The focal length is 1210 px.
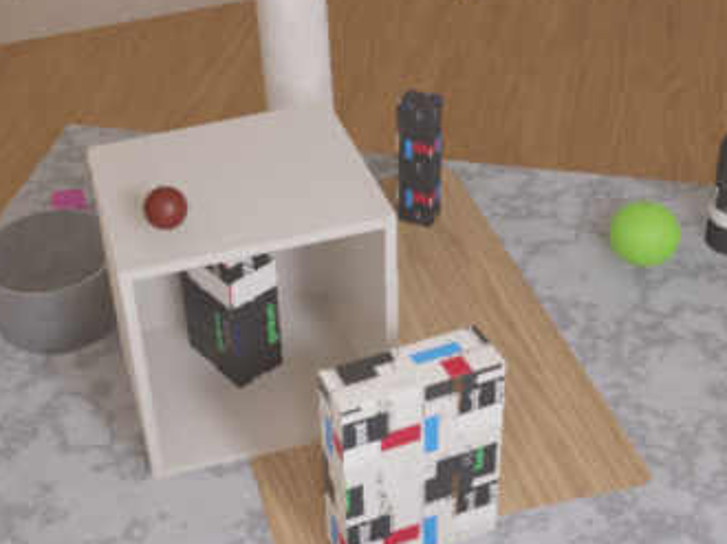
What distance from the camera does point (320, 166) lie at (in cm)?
122.0

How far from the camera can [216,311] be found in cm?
130.7

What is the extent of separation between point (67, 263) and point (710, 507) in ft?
2.64

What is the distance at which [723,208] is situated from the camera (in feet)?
4.95

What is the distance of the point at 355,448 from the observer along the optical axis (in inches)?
42.03

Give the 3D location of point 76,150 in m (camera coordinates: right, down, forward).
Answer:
(-0.428, -0.180, 1.762)

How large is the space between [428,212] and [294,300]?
22.9 cm

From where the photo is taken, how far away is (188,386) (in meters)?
1.35

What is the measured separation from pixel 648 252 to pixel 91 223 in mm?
671

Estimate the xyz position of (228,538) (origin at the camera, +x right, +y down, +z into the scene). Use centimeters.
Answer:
(-13.5, 26.3, 120.8)

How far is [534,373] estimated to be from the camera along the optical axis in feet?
4.55

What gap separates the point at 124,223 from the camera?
1151mm

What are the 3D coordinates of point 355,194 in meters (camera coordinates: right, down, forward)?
(-0.008, -0.075, 1.180)

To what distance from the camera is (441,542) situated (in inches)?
47.11

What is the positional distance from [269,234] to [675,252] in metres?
0.59

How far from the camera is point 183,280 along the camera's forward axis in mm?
1338
